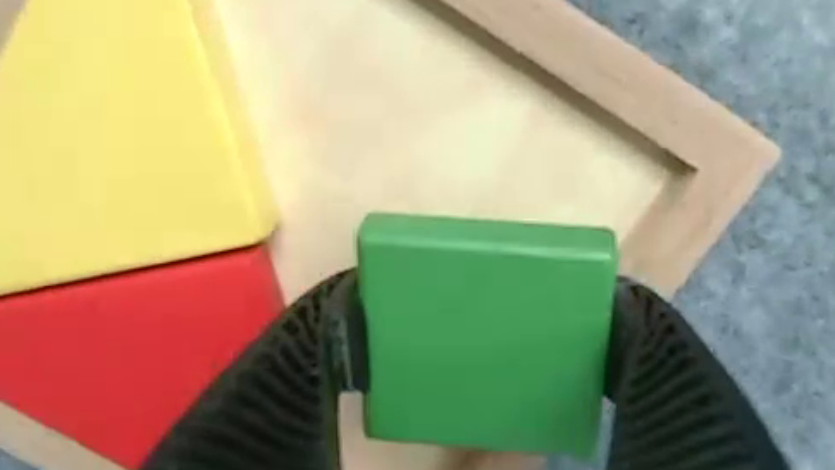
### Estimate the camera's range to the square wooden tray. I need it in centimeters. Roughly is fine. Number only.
13

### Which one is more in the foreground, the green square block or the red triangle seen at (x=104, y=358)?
green square block

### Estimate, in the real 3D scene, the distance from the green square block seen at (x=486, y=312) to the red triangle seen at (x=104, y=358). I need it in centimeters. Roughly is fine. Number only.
7

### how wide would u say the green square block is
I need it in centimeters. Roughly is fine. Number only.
4

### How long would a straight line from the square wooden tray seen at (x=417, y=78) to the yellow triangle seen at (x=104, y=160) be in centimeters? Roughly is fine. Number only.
5

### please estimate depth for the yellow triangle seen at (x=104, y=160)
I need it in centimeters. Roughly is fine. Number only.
12

